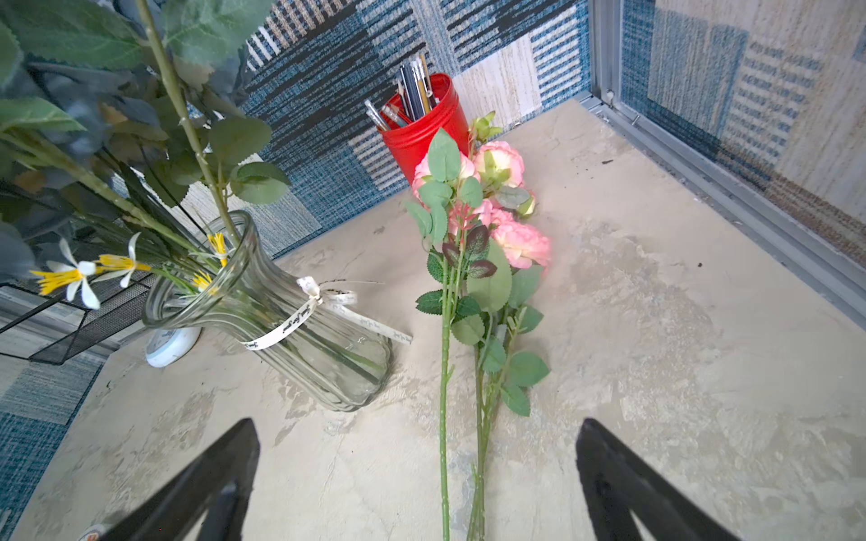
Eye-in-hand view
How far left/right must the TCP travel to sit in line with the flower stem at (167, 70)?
Measured left/right from the fingertips, the flower stem at (167, 70) sits 5.7 in to the left.
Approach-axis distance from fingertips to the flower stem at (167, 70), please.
Moving straight along its axis, the tool tip reaches the level of the flower stem at (167, 70) after 5.1 in.
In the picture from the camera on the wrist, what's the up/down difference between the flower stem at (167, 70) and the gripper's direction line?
The up/down move of the end effector in its own frame that lines it up with the flower stem at (167, 70) is 4.1 in up.
